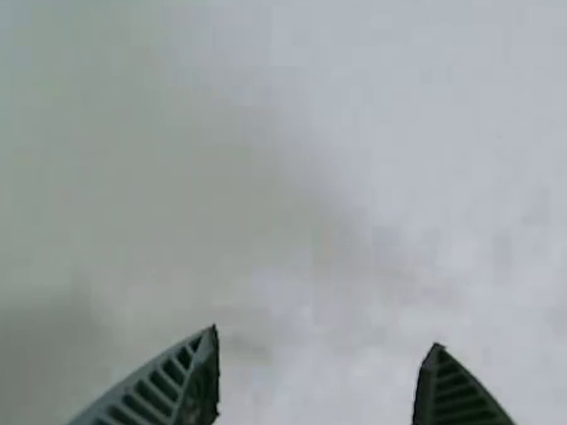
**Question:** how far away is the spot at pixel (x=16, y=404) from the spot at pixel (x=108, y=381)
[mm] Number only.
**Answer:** 24

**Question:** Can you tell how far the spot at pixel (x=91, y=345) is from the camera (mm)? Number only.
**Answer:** 146

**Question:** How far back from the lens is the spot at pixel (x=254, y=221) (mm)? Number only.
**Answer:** 153

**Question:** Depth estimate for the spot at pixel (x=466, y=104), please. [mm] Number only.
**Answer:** 161

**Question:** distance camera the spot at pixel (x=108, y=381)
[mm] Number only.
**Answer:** 146

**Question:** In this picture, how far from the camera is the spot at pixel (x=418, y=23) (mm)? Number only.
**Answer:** 161

